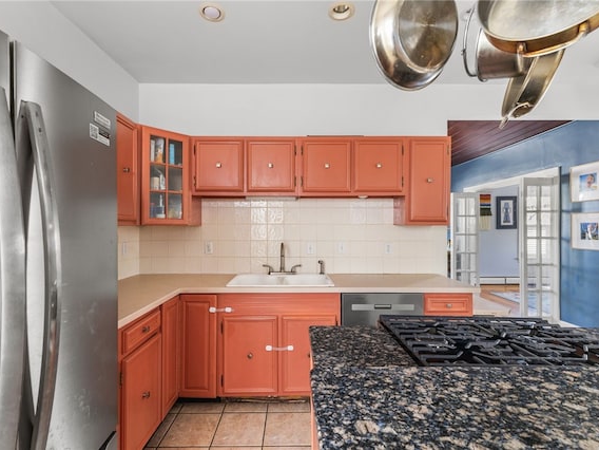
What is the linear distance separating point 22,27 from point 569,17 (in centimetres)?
233

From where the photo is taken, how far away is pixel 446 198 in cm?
269

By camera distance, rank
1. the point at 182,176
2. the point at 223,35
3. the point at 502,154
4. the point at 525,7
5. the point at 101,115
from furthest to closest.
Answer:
the point at 502,154
the point at 182,176
the point at 223,35
the point at 101,115
the point at 525,7

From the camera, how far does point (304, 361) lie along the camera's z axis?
7.65ft

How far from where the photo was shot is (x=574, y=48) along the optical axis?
234 cm

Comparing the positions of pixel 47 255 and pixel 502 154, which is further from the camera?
pixel 502 154

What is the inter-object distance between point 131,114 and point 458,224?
15.8 ft

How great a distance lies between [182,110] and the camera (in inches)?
113

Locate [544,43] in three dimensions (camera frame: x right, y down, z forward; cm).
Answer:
(62, -46, 84)

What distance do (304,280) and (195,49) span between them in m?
1.99

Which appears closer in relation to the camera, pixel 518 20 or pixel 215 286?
pixel 518 20

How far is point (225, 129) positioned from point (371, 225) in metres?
1.58

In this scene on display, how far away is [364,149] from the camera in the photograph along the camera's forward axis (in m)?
2.63

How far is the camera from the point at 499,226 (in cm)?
756

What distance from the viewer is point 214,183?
8.56 ft

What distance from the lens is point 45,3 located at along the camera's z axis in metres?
1.82

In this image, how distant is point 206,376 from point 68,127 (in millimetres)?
1951

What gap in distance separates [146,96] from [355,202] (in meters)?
2.11

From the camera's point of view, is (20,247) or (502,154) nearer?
(20,247)

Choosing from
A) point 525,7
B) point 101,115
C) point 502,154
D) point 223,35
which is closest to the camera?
point 525,7

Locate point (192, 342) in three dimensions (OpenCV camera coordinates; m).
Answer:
(-0.77, 0.85, 2.31)

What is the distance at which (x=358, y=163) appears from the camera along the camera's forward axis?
2.63m

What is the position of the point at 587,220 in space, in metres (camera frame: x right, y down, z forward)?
(3.23, -0.05, 3.69)
